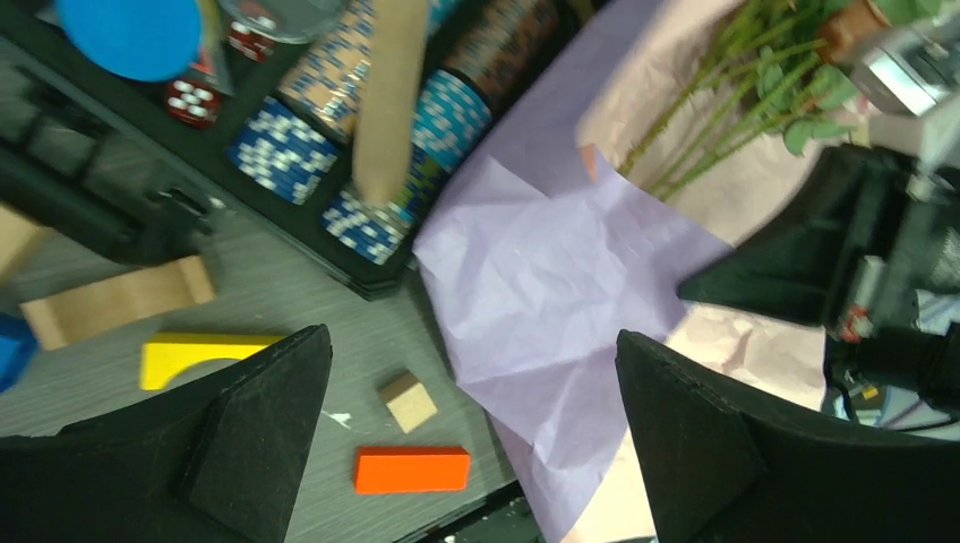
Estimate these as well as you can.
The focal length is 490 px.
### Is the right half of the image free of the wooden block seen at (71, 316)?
Yes.

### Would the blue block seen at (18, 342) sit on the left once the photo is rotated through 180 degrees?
No.

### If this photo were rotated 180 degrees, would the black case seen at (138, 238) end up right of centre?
Yes.

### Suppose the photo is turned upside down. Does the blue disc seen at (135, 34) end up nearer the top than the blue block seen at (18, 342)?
No.

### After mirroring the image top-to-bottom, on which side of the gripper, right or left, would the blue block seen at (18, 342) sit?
Left.

